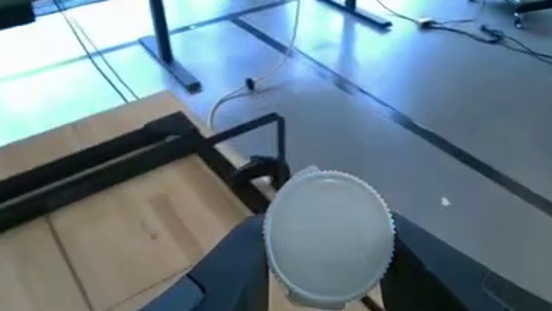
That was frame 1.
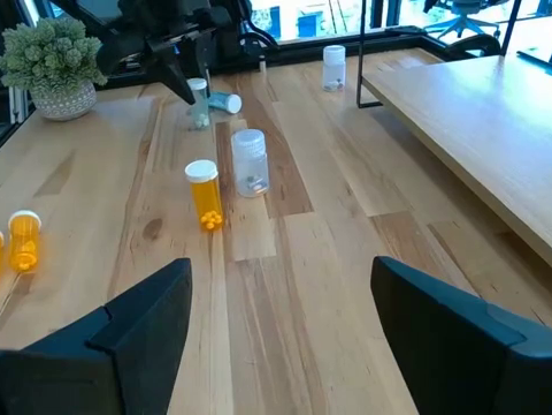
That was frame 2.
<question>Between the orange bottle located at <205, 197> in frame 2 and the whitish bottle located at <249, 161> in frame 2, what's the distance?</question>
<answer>6.2cm</answer>
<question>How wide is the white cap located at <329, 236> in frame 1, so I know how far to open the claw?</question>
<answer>2.5cm</answer>
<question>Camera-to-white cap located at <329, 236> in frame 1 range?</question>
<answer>9.2cm</answer>
